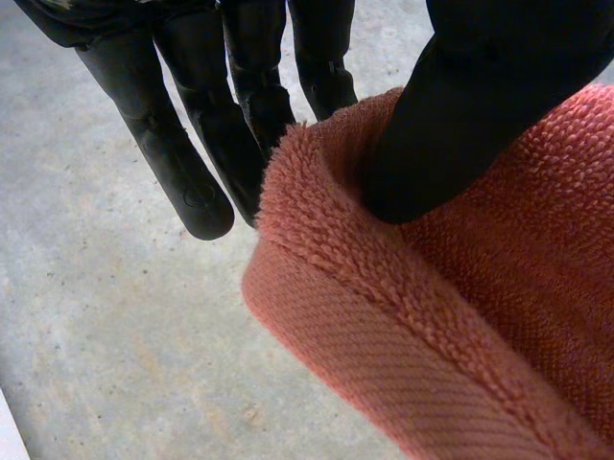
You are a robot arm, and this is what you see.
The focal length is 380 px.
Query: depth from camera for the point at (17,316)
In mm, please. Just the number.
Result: 689
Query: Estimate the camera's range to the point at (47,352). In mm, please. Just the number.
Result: 666
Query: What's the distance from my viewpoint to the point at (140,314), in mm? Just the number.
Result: 695
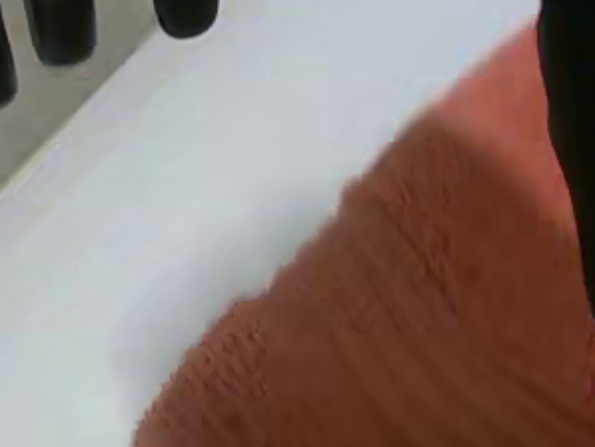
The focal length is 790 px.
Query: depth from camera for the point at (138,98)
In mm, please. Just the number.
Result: 525
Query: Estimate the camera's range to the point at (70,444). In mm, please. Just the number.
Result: 304
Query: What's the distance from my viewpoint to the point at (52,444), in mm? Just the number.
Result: 311
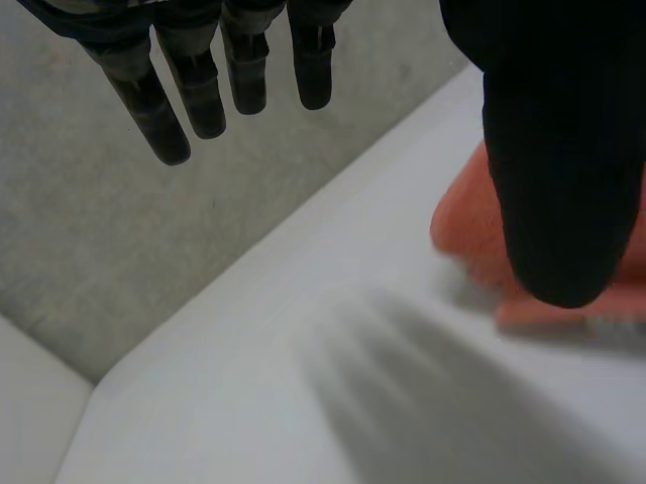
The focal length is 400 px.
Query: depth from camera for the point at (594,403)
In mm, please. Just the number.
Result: 197
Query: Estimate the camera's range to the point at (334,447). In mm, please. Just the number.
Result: 269
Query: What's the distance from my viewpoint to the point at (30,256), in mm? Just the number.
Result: 607
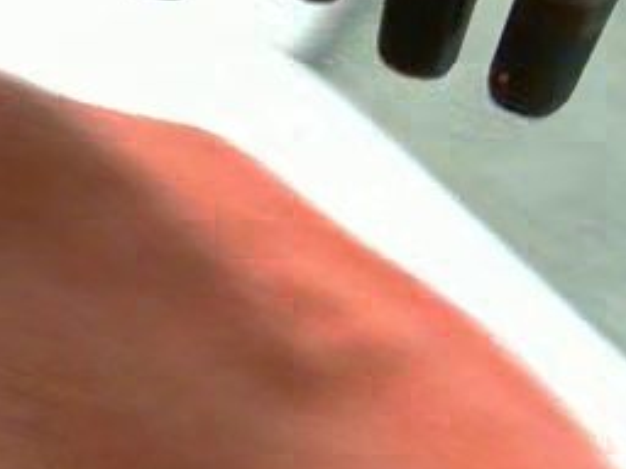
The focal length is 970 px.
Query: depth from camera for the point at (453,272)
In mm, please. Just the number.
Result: 666
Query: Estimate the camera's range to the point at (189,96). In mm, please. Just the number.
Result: 657
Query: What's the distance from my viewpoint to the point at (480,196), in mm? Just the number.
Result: 809
